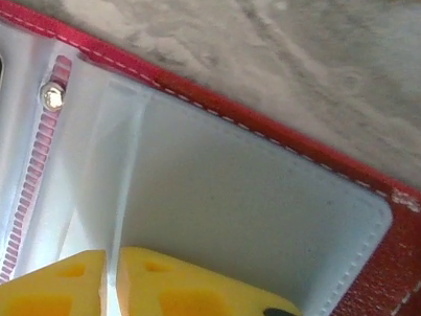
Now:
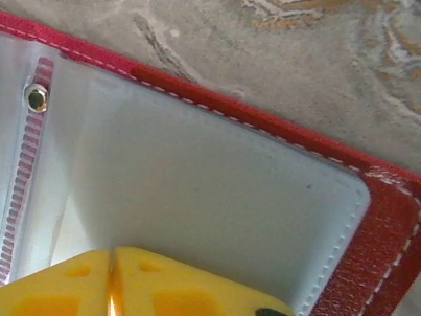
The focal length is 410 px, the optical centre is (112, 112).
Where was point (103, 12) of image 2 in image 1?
out of view
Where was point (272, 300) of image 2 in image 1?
on the gripper
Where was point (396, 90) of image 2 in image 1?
out of view
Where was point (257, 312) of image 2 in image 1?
on the gripper
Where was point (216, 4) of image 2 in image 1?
out of view
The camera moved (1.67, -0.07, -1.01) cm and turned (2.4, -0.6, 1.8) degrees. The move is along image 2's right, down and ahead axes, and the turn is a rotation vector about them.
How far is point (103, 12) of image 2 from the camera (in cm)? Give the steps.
In image 1: out of view, so can't triangulate
Depth by eye ≈ 8.6 cm
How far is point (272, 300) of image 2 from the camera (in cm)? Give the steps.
In image 1: it moves with the camera, so can't triangulate
Depth by eye ≈ 6.7 cm
